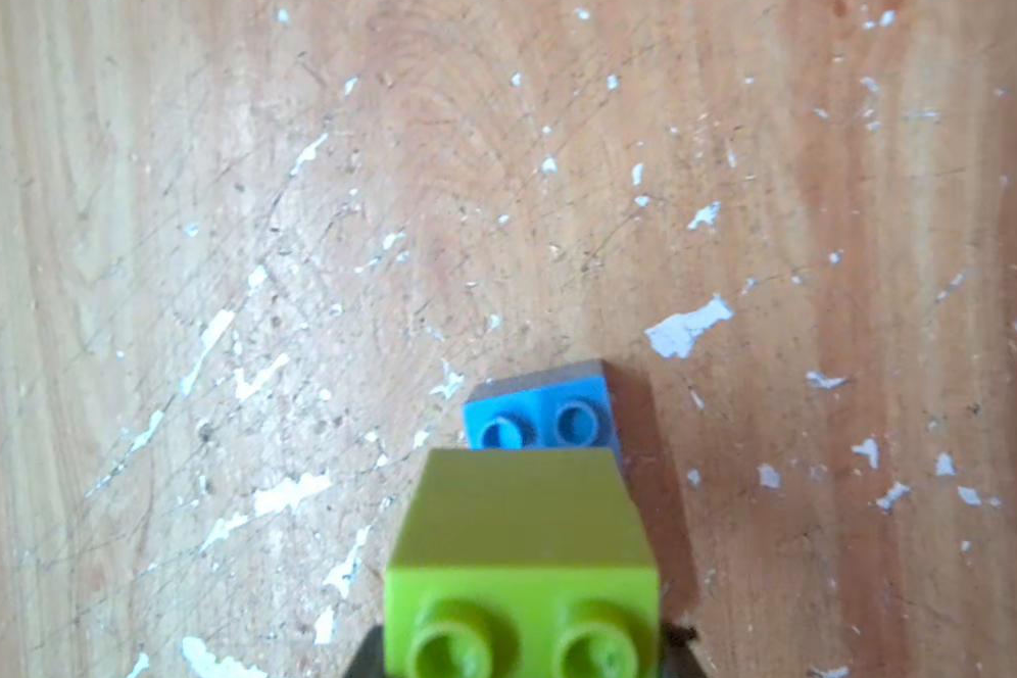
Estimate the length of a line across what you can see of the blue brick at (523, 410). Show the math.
Real size ≈ 3.2 cm
Opposite edges: (463, 410), (613, 410)
Size in the image = 613 - 463 = 150 px
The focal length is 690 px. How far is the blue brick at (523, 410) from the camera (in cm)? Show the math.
Depth = focal length · real size / size in the image = 690 · 3.2 / 150 = 14.7 cm
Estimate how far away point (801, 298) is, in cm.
15.9
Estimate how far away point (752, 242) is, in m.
0.160
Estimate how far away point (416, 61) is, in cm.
16.6
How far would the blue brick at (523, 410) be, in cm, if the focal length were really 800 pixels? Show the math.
Depth = focal length · real size / size in the image = 800 · 3.2 / 150 = 17.1 cm
